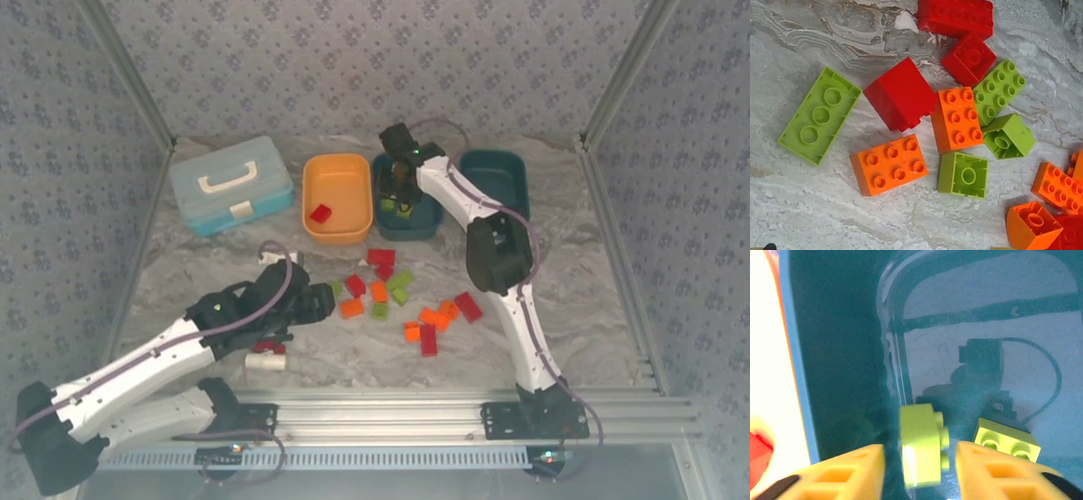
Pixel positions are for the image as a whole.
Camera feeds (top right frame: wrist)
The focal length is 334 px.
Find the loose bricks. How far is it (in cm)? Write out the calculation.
Location: (888, 165)
Opposite edges: (856, 177), (923, 154)
Span in pixels = √((923 - 856)² + (177 - 154)²) = 71 px
Actual span ≈ 5.1 cm
Depth = focal length × actual span / span in pixels = 334 × 5.1 / 71 = 24.0 cm
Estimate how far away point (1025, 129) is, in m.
0.268
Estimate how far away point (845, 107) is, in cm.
23.7
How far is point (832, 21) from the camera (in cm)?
25.2
